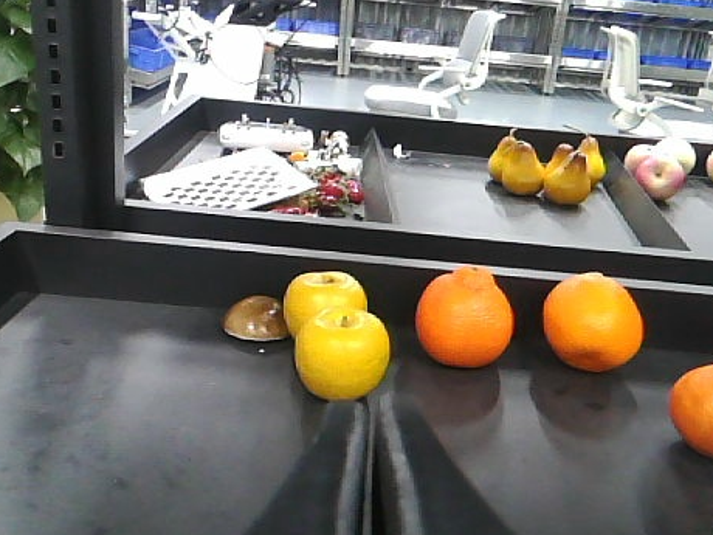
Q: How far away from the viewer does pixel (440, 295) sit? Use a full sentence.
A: The camera sees pixel (440, 295) at a depth of 735 mm.
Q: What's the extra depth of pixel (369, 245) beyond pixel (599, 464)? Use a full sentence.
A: Subtracting the depth of pixel (599, 464) from that of pixel (369, 245) gives 289 mm.
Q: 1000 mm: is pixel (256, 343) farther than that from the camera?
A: no
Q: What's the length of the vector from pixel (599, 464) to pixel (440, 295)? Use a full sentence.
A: The Euclidean distance from pixel (599, 464) to pixel (440, 295) measures 209 mm.
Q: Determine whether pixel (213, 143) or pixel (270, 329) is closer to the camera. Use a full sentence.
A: Between pixel (270, 329) and pixel (213, 143), the nearer to the camera turns out to be pixel (270, 329).
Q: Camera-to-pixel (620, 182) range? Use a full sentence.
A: From where the picture was taken, pixel (620, 182) is about 1408 mm away.
